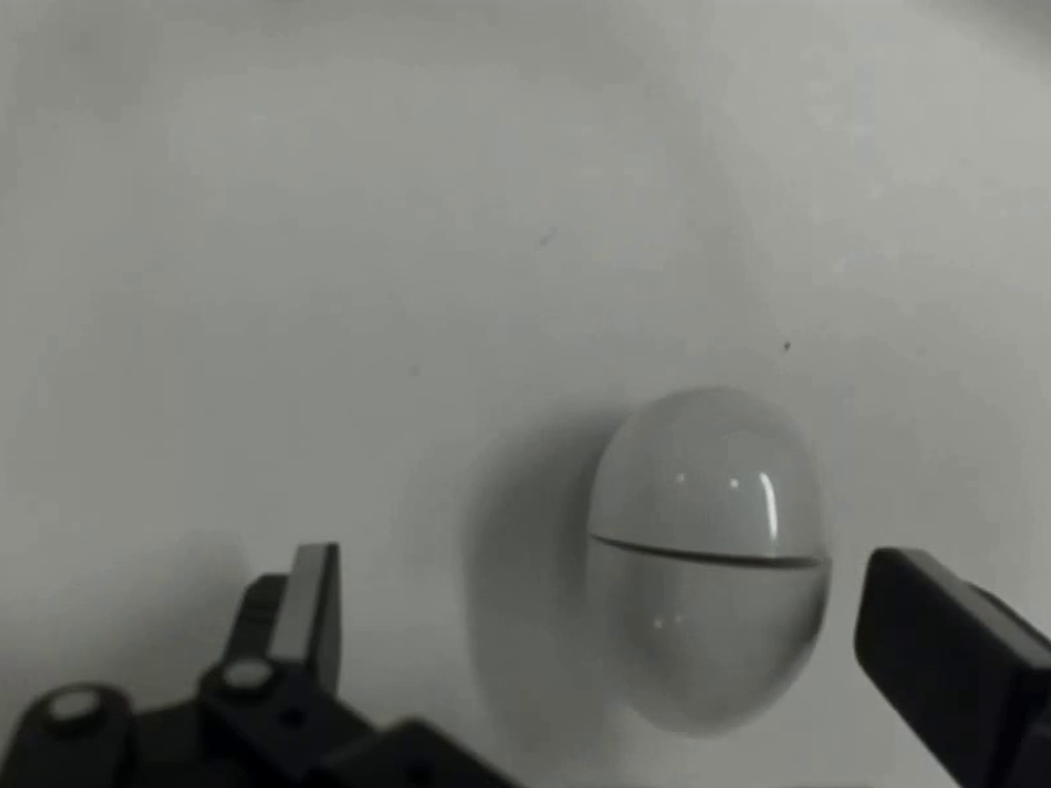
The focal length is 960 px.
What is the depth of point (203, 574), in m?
0.179
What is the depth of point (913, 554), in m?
0.153
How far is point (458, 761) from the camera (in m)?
0.094
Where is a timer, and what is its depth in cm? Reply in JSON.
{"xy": [709, 629], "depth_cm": 15.6}
